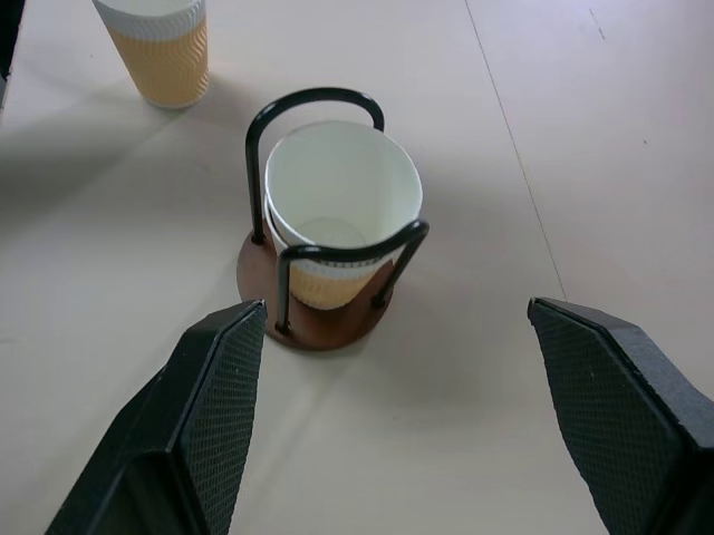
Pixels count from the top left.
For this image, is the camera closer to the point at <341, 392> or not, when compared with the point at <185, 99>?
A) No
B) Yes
B
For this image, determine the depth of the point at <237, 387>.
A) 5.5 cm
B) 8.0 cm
B
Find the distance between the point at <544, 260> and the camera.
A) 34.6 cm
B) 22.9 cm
A
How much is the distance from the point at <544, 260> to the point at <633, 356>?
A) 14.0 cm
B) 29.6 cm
B
